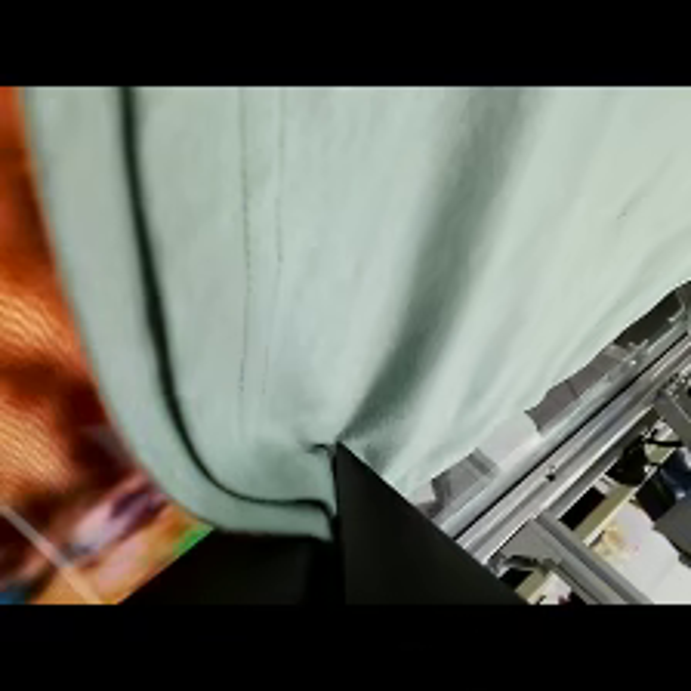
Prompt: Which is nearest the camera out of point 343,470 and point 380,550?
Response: point 380,550

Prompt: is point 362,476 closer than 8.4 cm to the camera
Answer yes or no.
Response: No

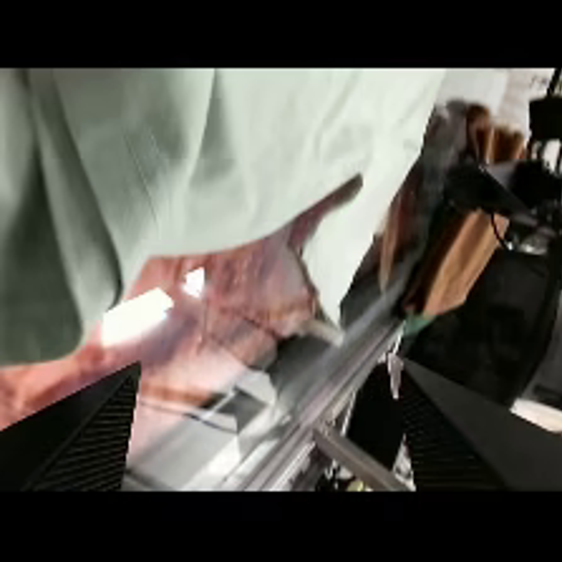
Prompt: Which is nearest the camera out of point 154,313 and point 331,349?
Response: point 154,313

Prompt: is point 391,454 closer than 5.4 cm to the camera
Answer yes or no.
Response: No

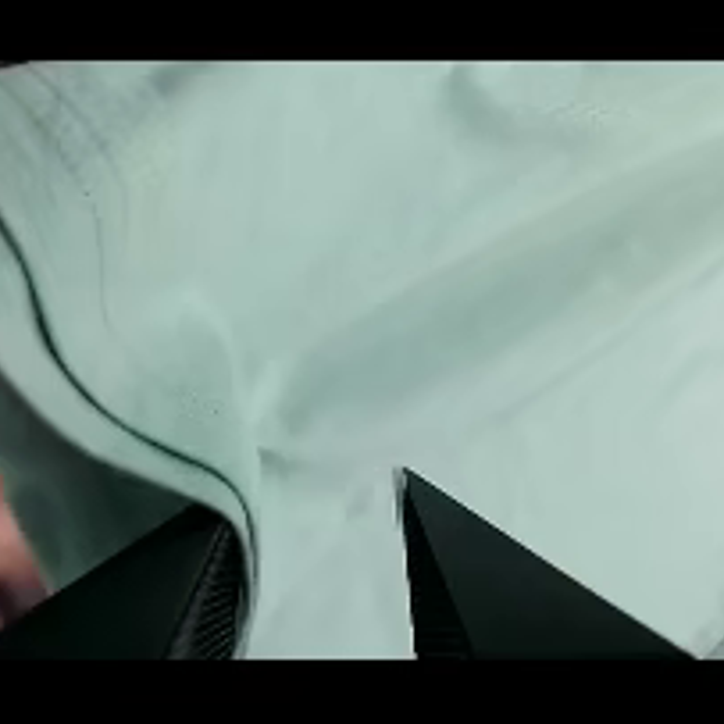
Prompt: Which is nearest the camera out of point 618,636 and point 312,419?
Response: point 618,636

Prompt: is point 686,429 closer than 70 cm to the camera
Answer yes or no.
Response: Yes

